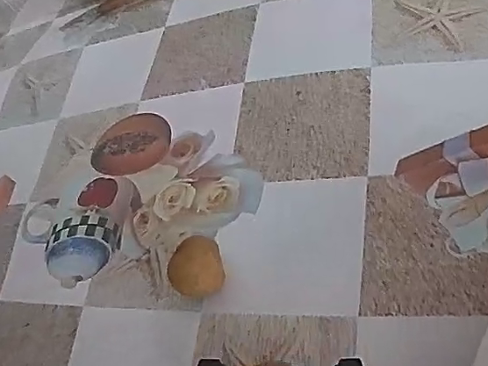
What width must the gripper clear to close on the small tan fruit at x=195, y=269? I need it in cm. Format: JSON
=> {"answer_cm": 2.3}
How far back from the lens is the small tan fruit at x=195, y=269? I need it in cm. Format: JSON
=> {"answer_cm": 21.2}
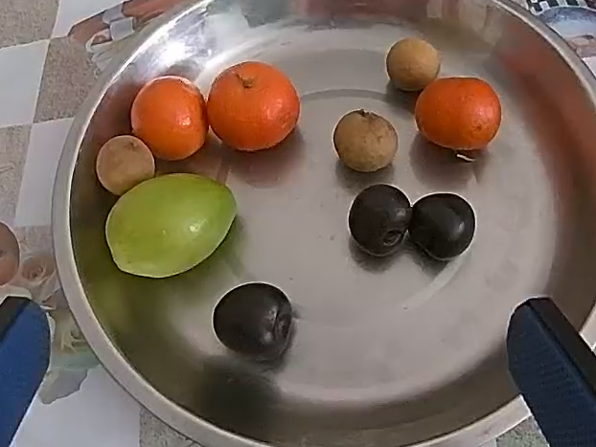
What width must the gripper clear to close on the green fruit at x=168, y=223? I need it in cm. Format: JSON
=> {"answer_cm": 5.2}
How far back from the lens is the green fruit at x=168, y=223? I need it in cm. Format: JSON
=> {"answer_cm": 21.7}
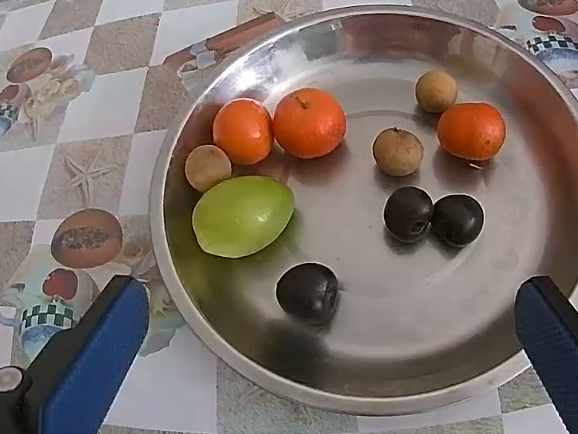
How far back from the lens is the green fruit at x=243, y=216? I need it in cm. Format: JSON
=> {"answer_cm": 22.1}
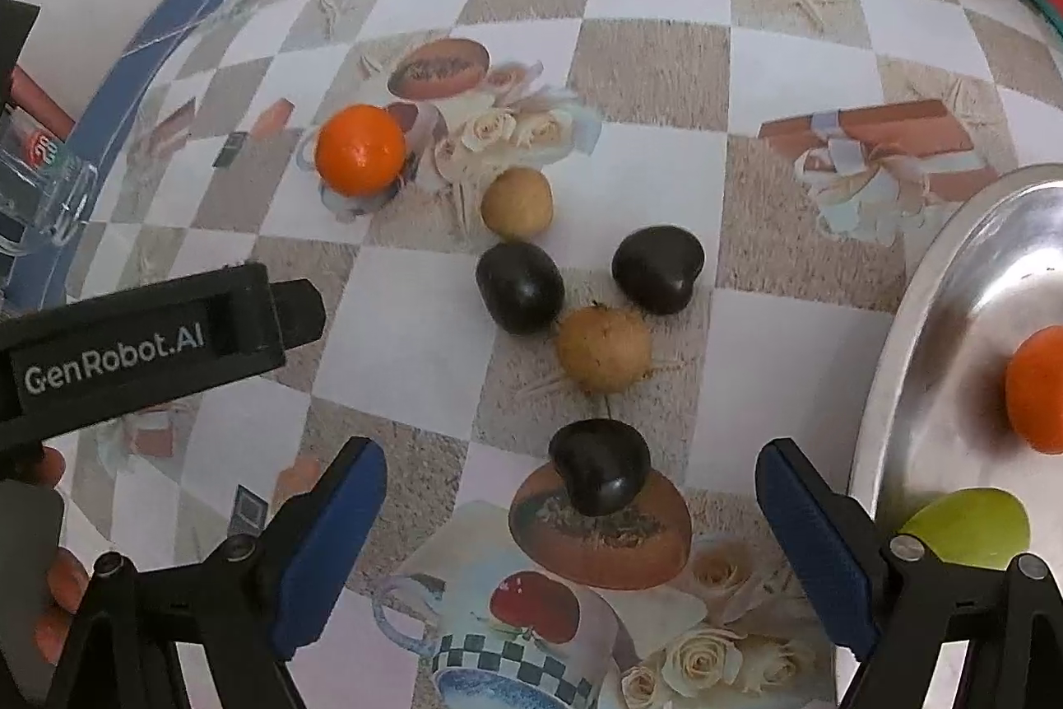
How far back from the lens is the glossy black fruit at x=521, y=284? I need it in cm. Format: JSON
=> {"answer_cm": 14.2}
